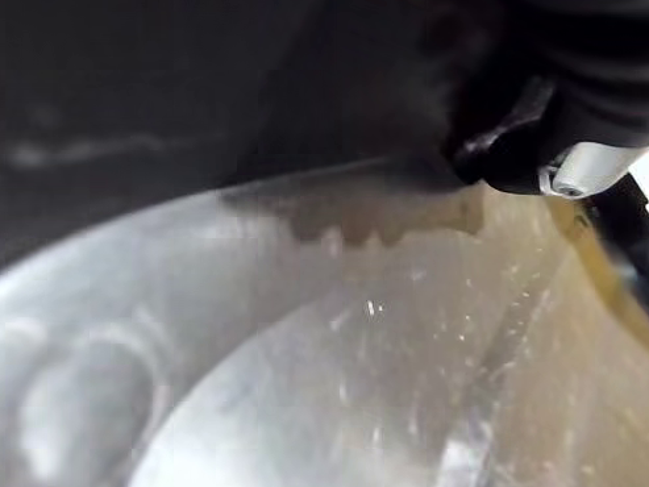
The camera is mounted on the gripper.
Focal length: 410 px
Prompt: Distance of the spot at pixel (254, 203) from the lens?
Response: Its depth is about 8.3cm.

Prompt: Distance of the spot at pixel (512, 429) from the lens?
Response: Its depth is about 9.1cm.

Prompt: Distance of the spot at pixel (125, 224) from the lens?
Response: Its depth is about 7.3cm.

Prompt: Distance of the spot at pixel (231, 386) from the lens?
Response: Its depth is about 7.0cm.

